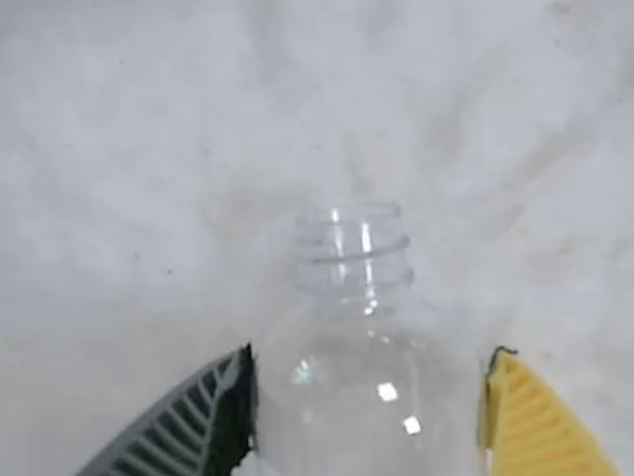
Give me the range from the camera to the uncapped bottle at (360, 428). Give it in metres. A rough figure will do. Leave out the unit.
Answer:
0.13
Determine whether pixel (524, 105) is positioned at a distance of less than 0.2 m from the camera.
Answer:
Yes.
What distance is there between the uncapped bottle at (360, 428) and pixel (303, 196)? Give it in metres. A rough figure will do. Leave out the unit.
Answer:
0.05
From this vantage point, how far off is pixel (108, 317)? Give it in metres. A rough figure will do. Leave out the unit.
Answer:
0.14
